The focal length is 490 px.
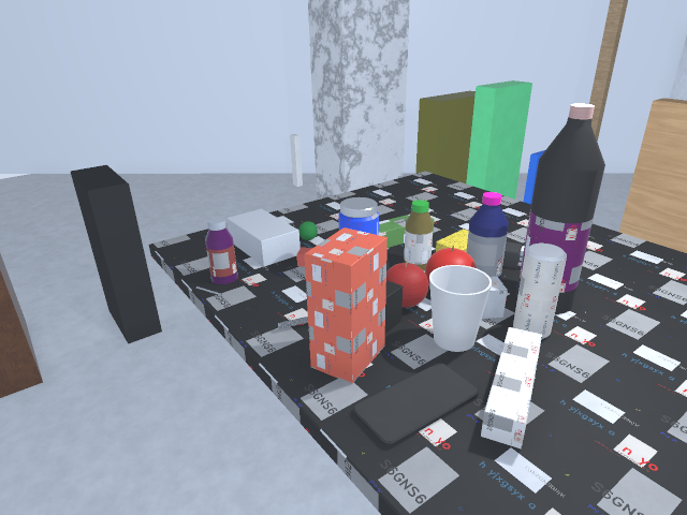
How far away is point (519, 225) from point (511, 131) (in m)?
1.817

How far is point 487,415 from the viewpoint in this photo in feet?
1.756

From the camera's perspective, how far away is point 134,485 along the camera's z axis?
145.1 centimetres

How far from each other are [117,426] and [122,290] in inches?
21.86

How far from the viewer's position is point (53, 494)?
1430 mm

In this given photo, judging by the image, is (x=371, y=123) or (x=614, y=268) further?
(x=371, y=123)

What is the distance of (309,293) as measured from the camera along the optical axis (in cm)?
60.8

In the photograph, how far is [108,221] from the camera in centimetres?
184.6

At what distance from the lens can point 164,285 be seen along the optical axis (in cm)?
251.1

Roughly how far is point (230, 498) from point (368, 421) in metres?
1.044

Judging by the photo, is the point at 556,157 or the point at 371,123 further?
the point at 371,123

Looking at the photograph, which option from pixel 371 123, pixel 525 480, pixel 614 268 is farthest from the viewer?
pixel 371 123

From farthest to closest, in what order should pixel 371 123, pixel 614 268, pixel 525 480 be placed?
pixel 371 123
pixel 614 268
pixel 525 480

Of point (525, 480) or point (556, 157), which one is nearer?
point (525, 480)

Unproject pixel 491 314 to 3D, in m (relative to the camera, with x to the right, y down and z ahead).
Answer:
(0.229, 0.089, 0.757)

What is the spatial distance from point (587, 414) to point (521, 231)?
0.543 meters

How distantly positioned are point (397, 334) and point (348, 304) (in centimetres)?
17.7

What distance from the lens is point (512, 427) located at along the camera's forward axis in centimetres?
52.8

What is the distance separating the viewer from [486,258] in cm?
82.4

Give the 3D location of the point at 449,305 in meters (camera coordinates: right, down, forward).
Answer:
(0.140, 0.063, 0.649)

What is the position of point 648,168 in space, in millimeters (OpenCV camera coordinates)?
(1319, -383, 2112)

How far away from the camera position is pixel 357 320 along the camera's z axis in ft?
1.982

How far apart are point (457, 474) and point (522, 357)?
181mm
